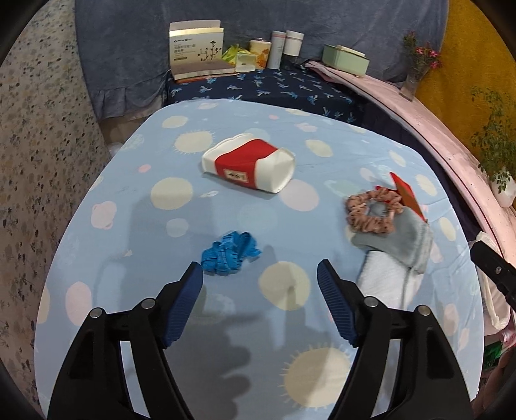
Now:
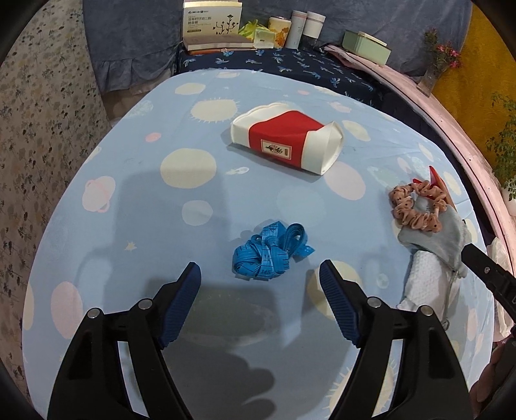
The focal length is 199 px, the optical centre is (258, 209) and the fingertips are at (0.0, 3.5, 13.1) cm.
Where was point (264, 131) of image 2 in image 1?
[226, 162]
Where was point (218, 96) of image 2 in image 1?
[197, 128]
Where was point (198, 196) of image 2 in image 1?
[178, 215]
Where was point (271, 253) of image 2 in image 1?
[225, 254]
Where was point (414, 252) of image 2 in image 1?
[367, 252]
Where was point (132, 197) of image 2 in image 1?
[130, 217]
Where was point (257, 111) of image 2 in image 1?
[224, 143]
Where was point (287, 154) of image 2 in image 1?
[244, 179]
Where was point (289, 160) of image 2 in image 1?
[247, 183]
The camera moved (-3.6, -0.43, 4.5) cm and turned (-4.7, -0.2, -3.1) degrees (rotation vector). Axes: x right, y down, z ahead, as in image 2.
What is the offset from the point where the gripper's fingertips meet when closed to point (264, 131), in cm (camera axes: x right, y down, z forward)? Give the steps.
Same point in image 1: (226, 162)
Lens distortion: small
Corrected for the turn = (226, 162) rotated by (4.7, 0.2, 3.1) degrees = (229, 143)
Disparity in x = 229 − 264 = -35 px
Pixels from centre = 229 − 258 = -29 px
Depth = (focal length × move right − pixels from centre × move ahead) / disparity = (199 × (-3.6) − (-29) × 4.5) / (-35) = (-716.4 − (-130.5)) / (-35) = -585.9 / (-35) = 16.7 cm
Right of the camera ≈ 0.5 cm
Down from the camera ≈ -6.9 cm
From the fingertips = (right, down, depth) − fingertips = (0.5, -6.9, 16.7) − (0.0, 3.5, 13.1) = (0.5, -10.4, 3.6) cm
Would the fingertips close on that exact spot? no
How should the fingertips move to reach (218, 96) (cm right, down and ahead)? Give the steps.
Same point in image 1: (197, 128)
Lens distortion: large, but it has little effect on this depth
Corrected for the turn = (197, 128) rotated by (4.7, 0.2, 3.1) degrees = (200, 105)
Disparity in x = 200 − 218 = -18 px
Pixels from centre = 200 − 258 = -58 px
Depth = (focal length × move right − pixels from centre × move ahead) / disparity = (199 × (-3.6) − (-58) × 4.5) / (-18) = (-716.4 − (-261)) / (-18) = -455.4 / (-18) = 25.3 cm
Right of the camera ≈ -6.0 cm
Down from the camera ≈ -16.6 cm
From the fingertips = (right, down, depth) − fingertips = (-6.0, -16.6, 25.3) − (0.0, 3.5, 13.1) = (-6.0, -20.1, 12.2) cm
Would the fingertips close on that exact spot? no
